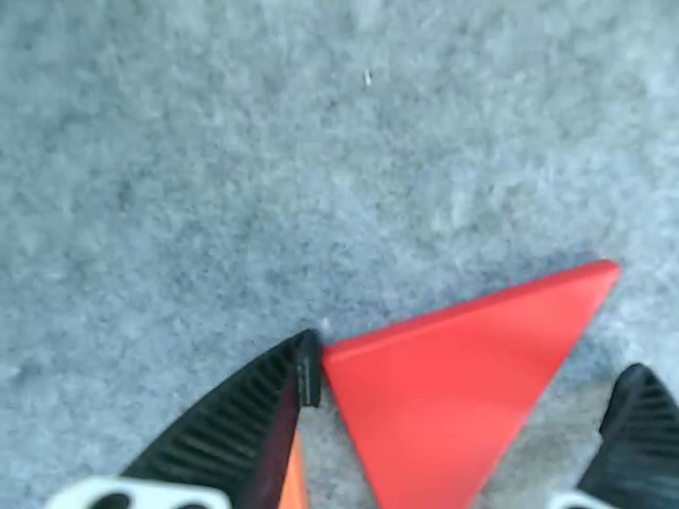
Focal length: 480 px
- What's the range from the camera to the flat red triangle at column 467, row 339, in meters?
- about 0.106 meters
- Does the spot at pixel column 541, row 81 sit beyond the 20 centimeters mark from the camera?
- no
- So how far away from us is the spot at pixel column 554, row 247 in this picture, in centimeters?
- about 10.8 centimeters
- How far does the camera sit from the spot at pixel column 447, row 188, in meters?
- about 0.107 meters
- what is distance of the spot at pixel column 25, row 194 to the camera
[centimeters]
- about 11.4 centimeters
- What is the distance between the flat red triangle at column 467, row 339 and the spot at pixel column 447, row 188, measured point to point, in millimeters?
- about 34 millimeters
